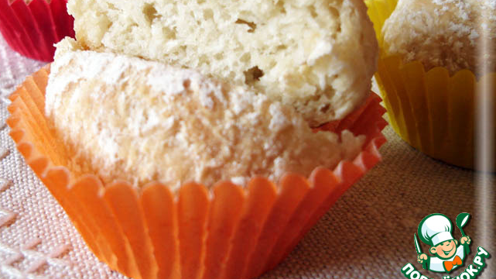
What is the depth value of the orange paper cupcake liner seen at (193, 210)? Give it in cm. A rough figure will do. Number only. 16
Camera distance of the surface at (403, 180)? Give it in cm. A rough figure will do. Number only. 20
From the camera's point of view, which is nearer: the surface at (219, 194) or the surface at (86, 12)? surface at (219, 194)
distance from the surface at (403, 180) to the bun seen at (176, 124)? Give it in cm. A rough figure will do. Number only. 6
I'd like the distance from the camera to the bun seen at (176, 124). Give it in cm. A rough figure will do. Number only. 17
